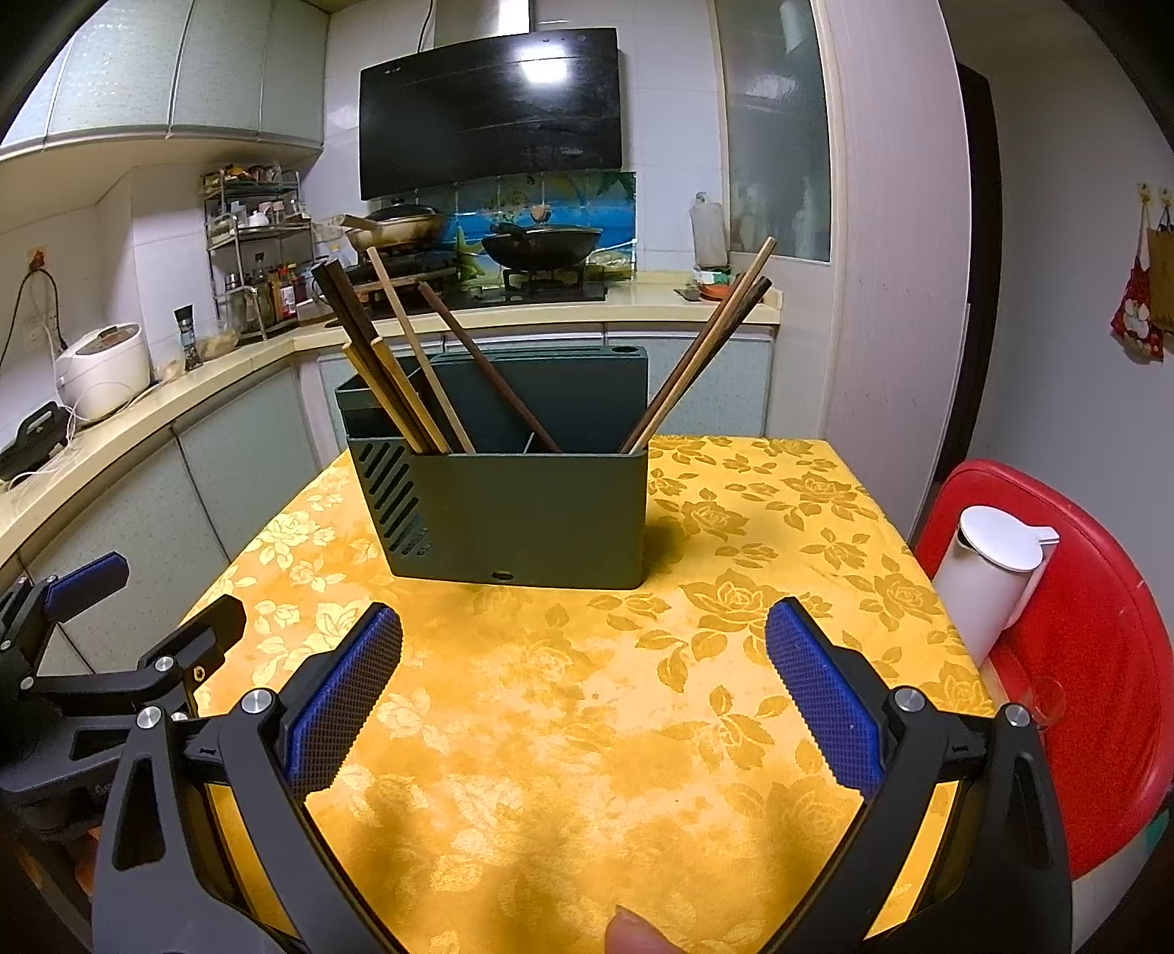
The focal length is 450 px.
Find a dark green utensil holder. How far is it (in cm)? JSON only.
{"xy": [507, 511], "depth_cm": 30.5}
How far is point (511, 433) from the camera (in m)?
0.319
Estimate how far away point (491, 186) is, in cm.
124.3
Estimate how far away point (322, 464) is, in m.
1.154
